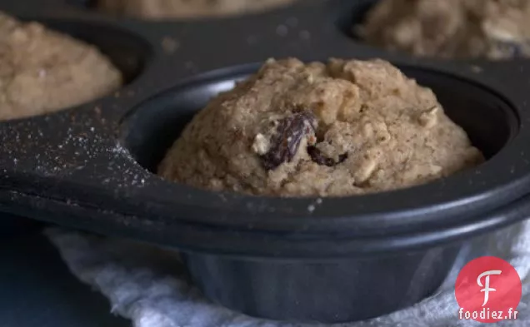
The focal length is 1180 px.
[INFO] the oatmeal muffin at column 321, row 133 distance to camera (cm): 23.7
